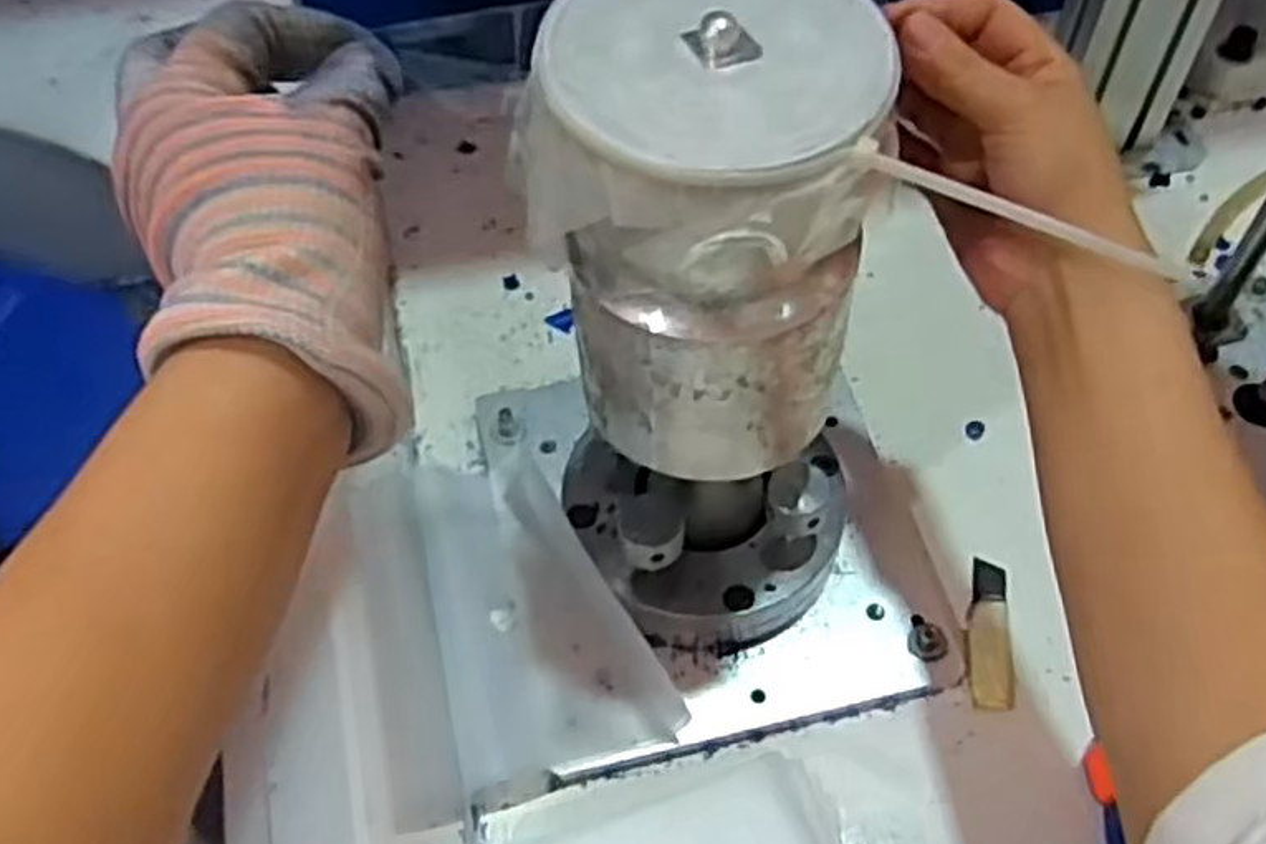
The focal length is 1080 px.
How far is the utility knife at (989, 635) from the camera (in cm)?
54.9
